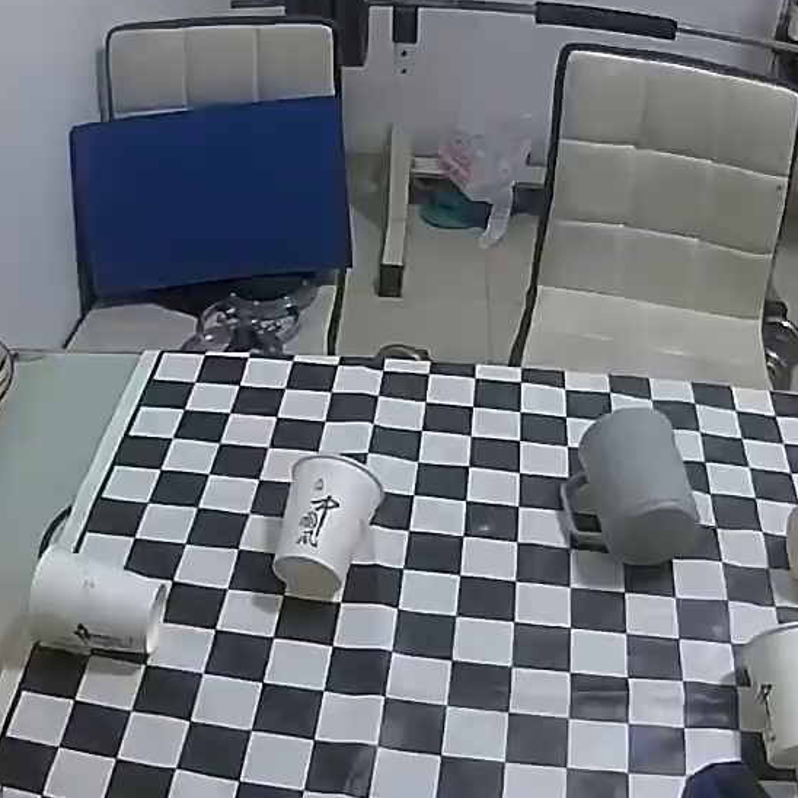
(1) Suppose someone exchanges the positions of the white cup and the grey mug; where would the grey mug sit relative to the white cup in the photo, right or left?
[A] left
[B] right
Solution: [A] left
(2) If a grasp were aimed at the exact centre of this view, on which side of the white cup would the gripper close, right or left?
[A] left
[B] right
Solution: [B] right
